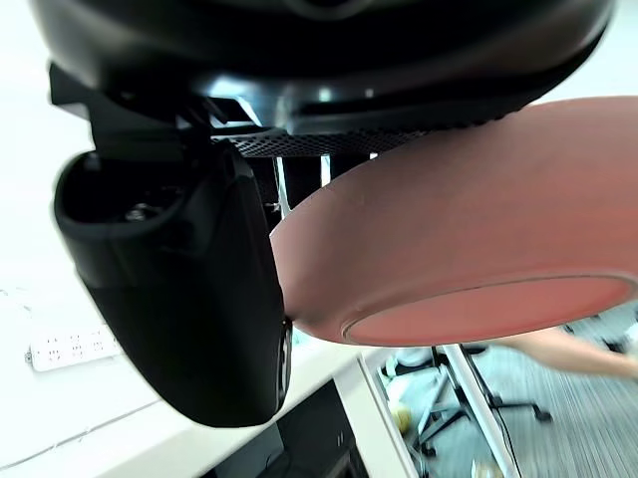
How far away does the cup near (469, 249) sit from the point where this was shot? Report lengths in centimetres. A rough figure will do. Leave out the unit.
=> 6
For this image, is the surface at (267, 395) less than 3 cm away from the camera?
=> No
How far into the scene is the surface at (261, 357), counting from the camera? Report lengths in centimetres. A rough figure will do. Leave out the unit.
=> 7
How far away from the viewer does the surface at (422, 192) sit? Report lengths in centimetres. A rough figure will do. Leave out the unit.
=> 7
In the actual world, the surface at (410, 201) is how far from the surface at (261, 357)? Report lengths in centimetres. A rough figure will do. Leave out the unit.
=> 5
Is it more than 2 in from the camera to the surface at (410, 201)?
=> Yes
